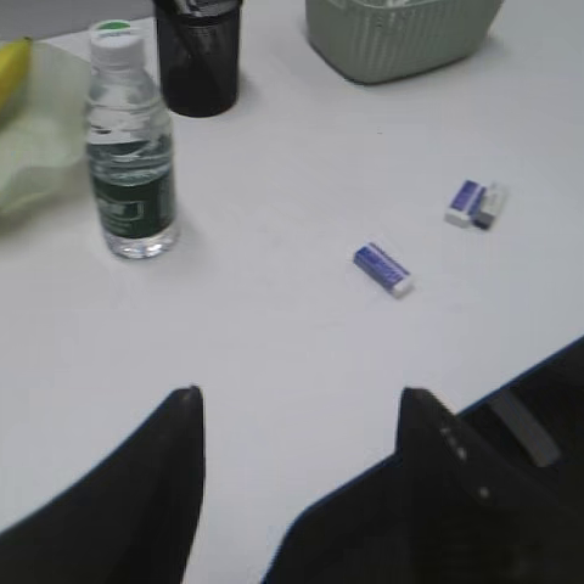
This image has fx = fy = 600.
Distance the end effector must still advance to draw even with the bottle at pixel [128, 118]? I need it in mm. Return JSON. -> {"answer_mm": 286}
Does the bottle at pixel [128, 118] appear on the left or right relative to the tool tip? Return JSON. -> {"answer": "left"}
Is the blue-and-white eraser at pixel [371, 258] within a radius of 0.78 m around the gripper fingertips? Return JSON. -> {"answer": true}
